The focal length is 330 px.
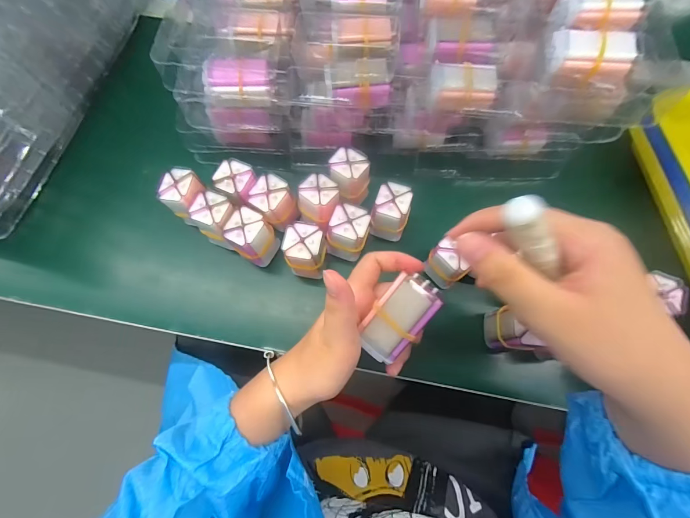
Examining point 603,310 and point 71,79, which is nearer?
point 603,310

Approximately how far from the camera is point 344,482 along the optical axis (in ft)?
1.077

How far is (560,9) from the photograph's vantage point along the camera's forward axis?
27.4cm

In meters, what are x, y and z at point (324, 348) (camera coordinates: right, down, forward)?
(-0.013, 0.058, 0.215)

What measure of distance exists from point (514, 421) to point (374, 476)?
9.20 inches

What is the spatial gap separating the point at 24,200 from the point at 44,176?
32mm

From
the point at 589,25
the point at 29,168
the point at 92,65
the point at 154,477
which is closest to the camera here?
the point at 154,477

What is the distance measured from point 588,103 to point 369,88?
189 mm

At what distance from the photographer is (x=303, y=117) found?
1.167 ft

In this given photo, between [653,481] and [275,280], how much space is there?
0.968 ft

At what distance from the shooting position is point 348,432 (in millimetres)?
529

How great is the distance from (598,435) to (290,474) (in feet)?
0.647

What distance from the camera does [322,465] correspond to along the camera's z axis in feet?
1.120

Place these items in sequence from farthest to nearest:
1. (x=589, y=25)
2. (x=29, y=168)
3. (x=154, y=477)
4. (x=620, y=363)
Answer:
(x=29, y=168)
(x=589, y=25)
(x=154, y=477)
(x=620, y=363)

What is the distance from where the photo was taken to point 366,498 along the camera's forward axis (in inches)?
12.33

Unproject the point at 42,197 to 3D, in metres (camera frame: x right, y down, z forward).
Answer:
(-0.344, -0.070, 0.376)

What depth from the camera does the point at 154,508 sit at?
0.218 meters

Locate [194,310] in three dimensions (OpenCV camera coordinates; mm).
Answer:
(-150, 52, 330)

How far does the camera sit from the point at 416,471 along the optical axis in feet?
1.120

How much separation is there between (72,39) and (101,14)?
56mm

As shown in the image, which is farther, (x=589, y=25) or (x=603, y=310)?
(x=589, y=25)

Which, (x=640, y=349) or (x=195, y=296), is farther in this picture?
(x=195, y=296)

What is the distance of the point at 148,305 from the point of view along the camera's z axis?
336 mm
